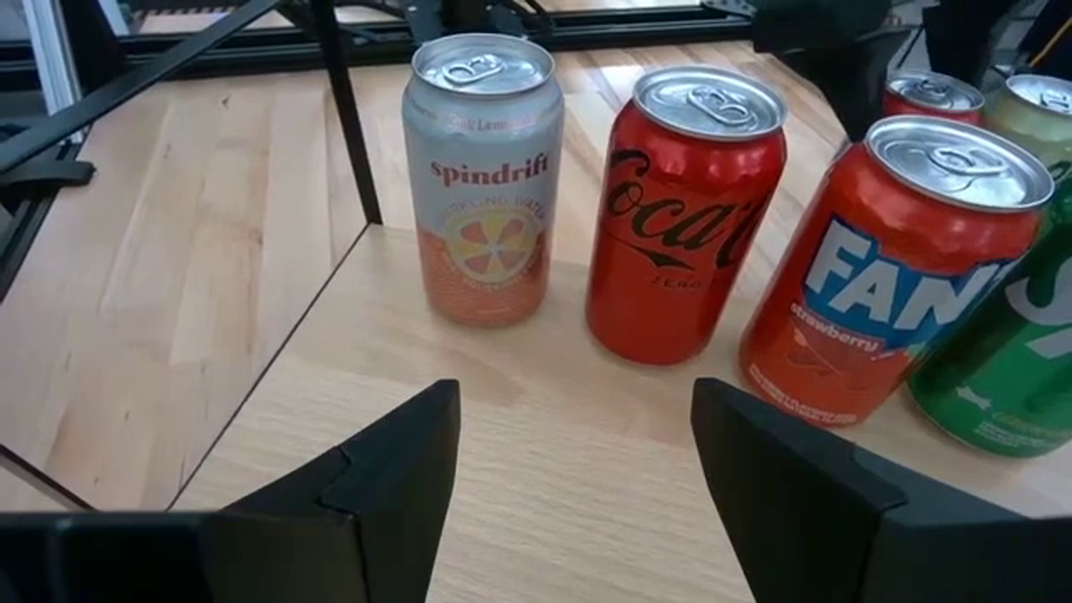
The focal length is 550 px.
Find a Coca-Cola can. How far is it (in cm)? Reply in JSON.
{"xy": [687, 208], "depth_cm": 19.1}
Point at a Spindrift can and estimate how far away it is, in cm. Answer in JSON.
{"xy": [483, 175], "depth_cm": 20.6}
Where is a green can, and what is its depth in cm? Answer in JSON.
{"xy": [1007, 352], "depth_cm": 20.6}
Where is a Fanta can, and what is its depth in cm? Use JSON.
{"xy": [878, 268], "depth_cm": 17.7}
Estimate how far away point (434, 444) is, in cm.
8.4
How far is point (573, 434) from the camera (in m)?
0.236
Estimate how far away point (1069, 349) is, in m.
0.190
